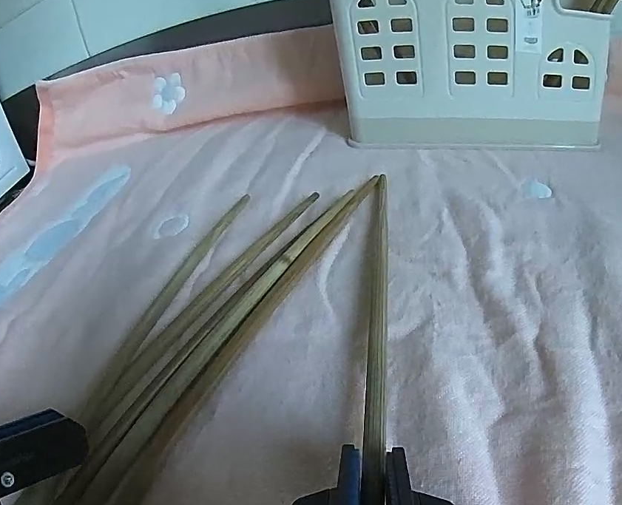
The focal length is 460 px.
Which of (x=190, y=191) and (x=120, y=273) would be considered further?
(x=190, y=191)

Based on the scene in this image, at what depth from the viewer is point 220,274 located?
0.767 feet

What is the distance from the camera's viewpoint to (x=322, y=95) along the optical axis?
416 millimetres

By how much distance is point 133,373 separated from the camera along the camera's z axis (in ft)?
0.62

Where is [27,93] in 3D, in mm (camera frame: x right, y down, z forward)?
(-385, -235, 508)

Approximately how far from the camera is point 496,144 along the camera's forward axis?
303mm

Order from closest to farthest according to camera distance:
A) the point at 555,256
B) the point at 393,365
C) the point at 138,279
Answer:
the point at 393,365, the point at 555,256, the point at 138,279

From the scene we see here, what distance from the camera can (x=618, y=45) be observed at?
32.3 centimetres

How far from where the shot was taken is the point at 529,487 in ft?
0.37

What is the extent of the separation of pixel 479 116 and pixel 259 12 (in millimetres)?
252

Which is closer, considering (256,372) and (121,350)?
(256,372)

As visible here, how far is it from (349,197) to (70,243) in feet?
0.71

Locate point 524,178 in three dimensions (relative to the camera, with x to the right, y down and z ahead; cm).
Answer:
(13.2, -5.2, 26.3)

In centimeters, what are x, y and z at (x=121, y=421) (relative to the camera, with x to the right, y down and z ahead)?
(-8.0, 6.5, 16.7)

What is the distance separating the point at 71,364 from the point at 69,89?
0.38 meters

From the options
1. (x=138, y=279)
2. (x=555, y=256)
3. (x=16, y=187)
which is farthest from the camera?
(x=16, y=187)

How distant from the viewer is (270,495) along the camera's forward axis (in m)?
0.13

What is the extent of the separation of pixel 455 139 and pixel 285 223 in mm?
143

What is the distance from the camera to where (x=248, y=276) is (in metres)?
0.23

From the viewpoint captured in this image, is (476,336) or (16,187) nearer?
(476,336)

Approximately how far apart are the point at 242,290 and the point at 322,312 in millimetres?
44

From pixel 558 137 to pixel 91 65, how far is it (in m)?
0.51

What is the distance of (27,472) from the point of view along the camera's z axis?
123mm
